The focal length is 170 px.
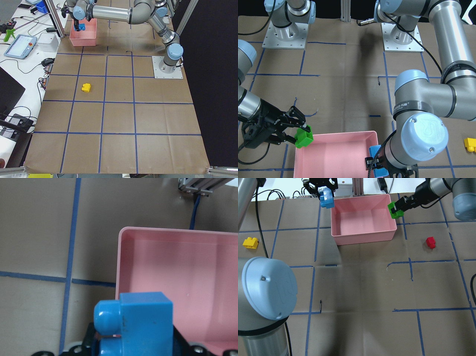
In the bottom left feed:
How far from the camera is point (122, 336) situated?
12.7 cm

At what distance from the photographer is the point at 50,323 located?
34.8 cm

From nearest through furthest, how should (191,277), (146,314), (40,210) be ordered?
(146,314) → (40,210) → (191,277)

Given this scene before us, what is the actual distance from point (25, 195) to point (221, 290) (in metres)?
0.438

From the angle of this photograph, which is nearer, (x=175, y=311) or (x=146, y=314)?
(x=146, y=314)

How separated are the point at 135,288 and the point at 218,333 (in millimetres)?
214

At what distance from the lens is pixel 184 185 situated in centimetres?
32.0

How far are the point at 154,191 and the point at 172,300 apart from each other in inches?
8.78

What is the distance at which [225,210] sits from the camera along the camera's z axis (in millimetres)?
352

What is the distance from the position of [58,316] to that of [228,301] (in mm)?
361

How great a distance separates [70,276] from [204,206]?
304 mm

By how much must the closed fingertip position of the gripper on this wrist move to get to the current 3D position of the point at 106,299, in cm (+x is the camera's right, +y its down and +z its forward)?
(-4.1, 0.8, 19.1)

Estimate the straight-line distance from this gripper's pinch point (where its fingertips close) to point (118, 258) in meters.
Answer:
0.118

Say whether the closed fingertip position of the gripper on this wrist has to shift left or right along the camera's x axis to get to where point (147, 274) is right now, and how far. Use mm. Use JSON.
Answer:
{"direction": "right", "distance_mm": 42}

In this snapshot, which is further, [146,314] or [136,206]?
[136,206]

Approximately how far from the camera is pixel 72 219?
1.088ft

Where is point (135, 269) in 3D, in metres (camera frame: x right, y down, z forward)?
(0.030, 0.005, 0.346)

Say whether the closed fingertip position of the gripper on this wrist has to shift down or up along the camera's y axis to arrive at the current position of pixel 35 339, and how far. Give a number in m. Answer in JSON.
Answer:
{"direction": "down", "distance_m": 0.090}

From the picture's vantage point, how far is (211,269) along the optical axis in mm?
360

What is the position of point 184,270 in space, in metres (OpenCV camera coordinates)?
(0.131, 0.008, 0.355)

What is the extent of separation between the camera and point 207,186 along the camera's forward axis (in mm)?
314

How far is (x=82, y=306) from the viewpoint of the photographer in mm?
350

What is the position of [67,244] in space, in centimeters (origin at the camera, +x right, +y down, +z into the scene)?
(-10.4, -4.4, 33.5)

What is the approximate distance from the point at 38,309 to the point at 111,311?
0.868 ft

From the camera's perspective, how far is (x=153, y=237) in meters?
0.313

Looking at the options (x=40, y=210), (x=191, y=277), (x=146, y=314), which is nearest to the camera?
(x=146, y=314)

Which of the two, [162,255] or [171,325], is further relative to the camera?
[162,255]
